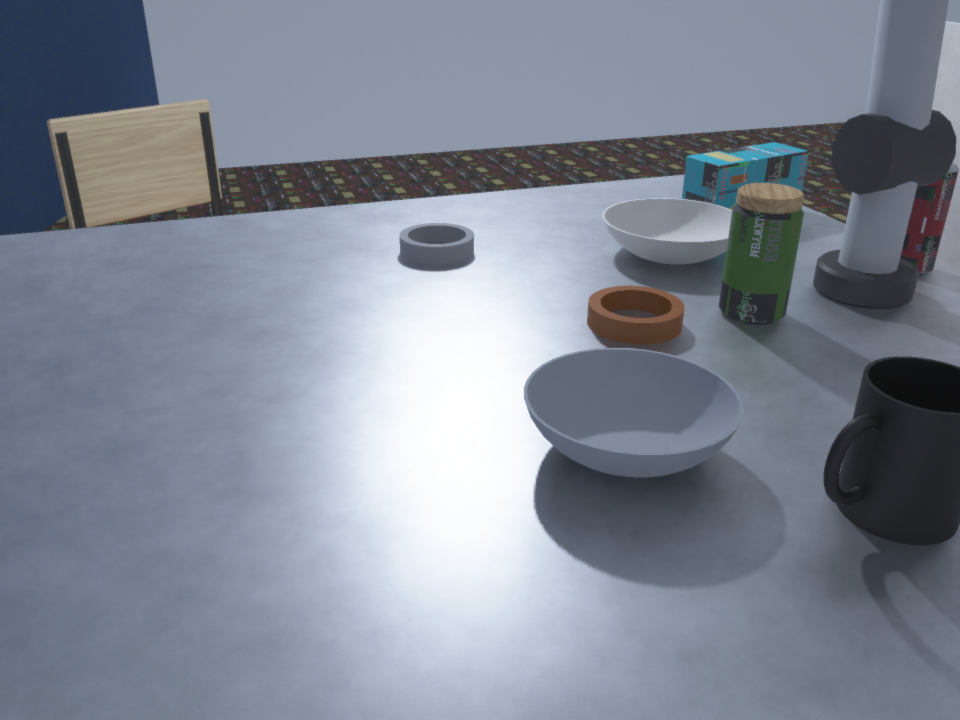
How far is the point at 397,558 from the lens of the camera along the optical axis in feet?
1.913

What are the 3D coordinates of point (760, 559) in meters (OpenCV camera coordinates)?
(0.190, 0.135, 0.584)

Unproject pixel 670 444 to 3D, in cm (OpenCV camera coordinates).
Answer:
(15.6, 6.9, 70.5)

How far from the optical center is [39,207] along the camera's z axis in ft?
12.974

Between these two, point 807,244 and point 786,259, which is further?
point 807,244

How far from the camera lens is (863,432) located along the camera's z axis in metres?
0.597

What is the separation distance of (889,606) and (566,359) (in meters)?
0.317

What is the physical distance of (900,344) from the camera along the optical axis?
2.904ft

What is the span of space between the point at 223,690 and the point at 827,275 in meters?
0.790

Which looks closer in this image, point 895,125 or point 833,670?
point 833,670

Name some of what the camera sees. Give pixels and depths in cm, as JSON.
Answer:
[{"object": "jar", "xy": [761, 253], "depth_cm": 88.5}, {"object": "bowl", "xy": [632, 410], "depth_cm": 74.9}]

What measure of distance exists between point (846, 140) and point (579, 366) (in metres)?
0.435

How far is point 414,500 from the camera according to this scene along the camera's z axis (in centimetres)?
64.2

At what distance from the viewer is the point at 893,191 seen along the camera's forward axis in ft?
3.036

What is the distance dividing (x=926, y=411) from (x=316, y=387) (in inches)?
19.76

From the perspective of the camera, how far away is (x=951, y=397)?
619 millimetres

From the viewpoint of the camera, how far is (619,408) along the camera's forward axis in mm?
751

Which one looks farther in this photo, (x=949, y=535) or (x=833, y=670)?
(x=949, y=535)
